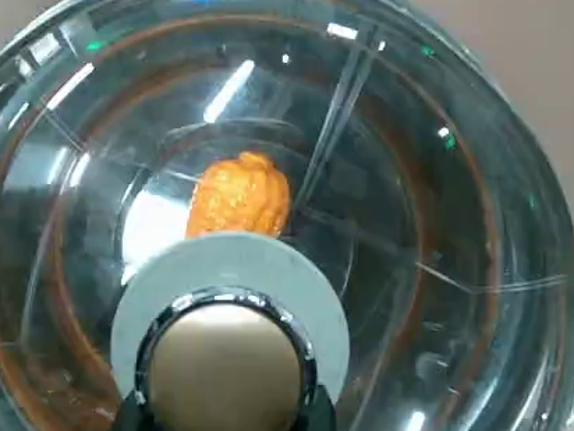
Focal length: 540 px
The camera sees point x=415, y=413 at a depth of 21.1 cm.
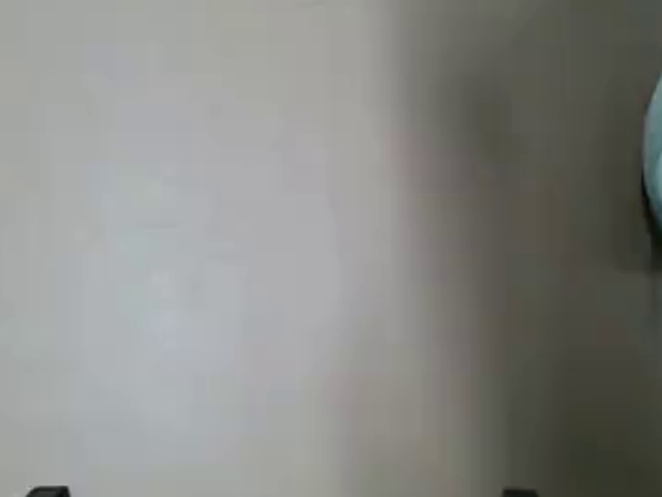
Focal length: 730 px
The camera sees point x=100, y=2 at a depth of 56.8 cm.
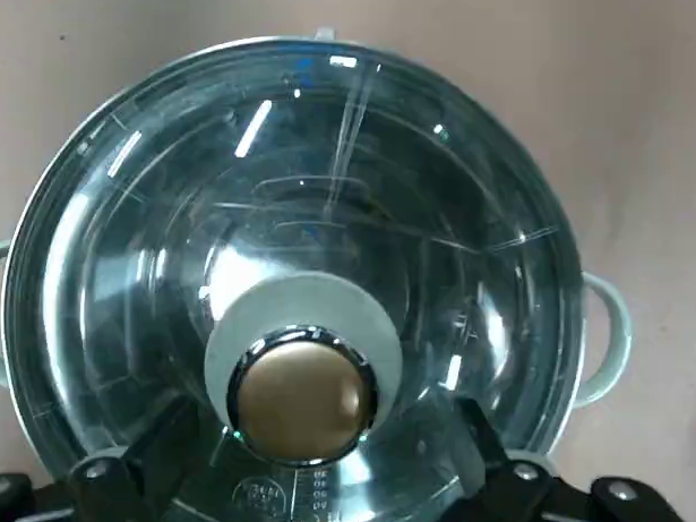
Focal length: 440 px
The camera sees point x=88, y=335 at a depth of 18.5 cm.
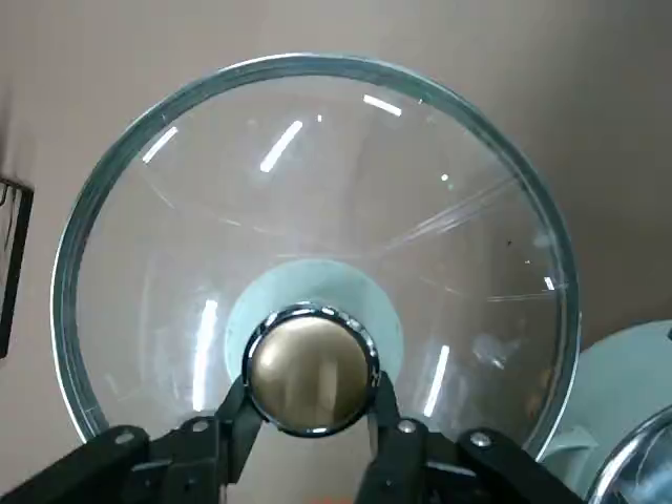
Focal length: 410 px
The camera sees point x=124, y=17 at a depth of 43.4 cm.
